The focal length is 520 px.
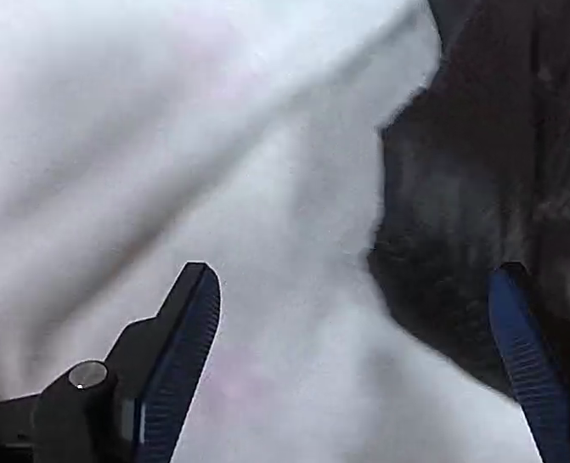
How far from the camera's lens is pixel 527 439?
20.0cm

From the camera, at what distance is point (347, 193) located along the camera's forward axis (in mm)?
219

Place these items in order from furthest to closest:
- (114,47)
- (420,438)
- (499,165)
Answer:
1. (114,47)
2. (420,438)
3. (499,165)

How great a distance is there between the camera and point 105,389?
7.7cm

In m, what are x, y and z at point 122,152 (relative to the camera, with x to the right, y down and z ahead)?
(-0.068, -0.031, 0.209)

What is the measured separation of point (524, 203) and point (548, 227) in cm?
1.5

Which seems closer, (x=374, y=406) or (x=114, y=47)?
(x=374, y=406)

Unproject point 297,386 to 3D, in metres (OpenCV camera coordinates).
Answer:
(0.004, 0.060, 0.195)

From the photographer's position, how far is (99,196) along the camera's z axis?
0.202 meters

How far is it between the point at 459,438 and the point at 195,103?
0.181 meters

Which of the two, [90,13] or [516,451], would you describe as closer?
[516,451]

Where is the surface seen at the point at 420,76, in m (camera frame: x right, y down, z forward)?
(0.070, -0.079, 0.254)

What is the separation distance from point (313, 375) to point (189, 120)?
0.116 m

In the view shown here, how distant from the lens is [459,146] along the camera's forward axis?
0.168 metres

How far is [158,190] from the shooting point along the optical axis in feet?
0.677

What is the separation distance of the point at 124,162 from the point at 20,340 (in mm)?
85

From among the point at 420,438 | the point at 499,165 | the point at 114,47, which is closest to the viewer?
the point at 499,165

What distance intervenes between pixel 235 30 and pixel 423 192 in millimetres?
129

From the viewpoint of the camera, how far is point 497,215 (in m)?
0.159

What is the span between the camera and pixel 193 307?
101 millimetres

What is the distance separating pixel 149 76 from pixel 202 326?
153 mm

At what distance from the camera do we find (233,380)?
0.631ft

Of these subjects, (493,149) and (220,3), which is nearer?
(493,149)
